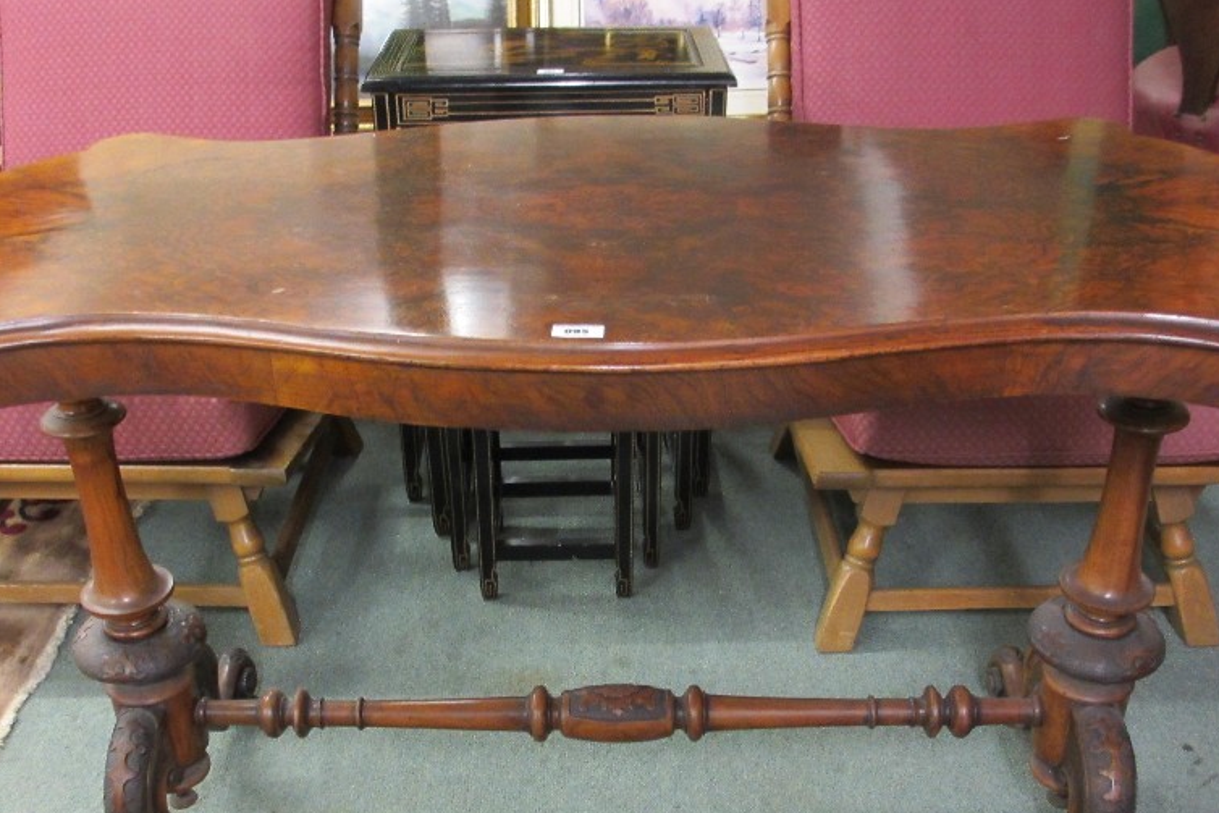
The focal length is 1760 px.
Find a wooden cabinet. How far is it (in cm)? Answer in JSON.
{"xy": [544, 75], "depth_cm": 223.0}
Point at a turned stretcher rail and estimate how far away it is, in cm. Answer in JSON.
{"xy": [620, 710], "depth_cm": 172.2}
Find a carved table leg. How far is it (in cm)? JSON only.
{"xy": [1101, 687], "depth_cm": 168.2}
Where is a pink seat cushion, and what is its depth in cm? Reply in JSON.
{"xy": [28, 435], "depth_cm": 197.5}
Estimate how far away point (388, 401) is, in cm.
137.1
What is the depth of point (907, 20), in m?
2.074
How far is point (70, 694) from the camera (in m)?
2.063
